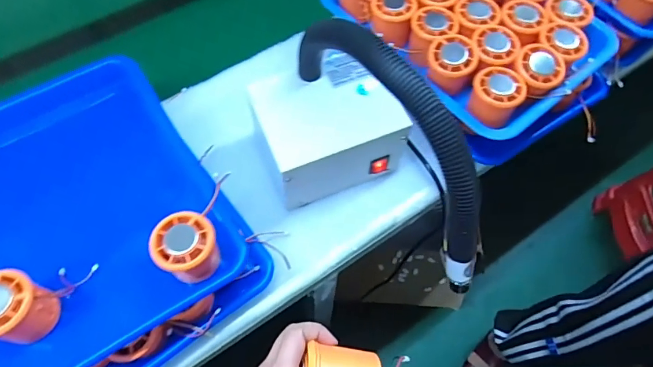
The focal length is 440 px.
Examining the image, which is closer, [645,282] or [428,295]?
[645,282]

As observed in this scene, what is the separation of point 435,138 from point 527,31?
10.20 inches

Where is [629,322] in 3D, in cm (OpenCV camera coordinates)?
(46.6, 21.4, 66.9)

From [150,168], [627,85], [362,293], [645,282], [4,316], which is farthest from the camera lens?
[627,85]

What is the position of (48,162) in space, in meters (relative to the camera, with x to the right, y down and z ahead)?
(-0.304, -0.023, 0.477)

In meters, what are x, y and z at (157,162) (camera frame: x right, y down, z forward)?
(-0.194, -0.024, 0.501)

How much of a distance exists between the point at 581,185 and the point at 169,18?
4.002ft

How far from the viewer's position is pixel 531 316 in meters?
0.938

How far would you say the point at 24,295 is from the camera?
1.240 ft

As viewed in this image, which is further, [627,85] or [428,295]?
[627,85]

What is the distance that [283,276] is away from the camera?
1.713 feet

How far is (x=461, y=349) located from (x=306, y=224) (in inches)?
31.39

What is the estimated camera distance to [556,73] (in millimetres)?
498

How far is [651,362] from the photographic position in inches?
36.50

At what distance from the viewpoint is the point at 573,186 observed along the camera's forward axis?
4.262 ft

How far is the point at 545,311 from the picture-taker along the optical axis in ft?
2.931

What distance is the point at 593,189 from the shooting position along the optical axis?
1336mm

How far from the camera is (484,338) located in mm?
1116

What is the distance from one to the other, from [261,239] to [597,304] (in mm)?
608

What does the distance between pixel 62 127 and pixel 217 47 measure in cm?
32.7

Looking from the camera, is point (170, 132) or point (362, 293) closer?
point (170, 132)

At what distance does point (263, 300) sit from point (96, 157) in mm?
248

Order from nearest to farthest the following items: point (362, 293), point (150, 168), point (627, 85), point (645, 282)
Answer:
point (150, 168) → point (645, 282) → point (362, 293) → point (627, 85)
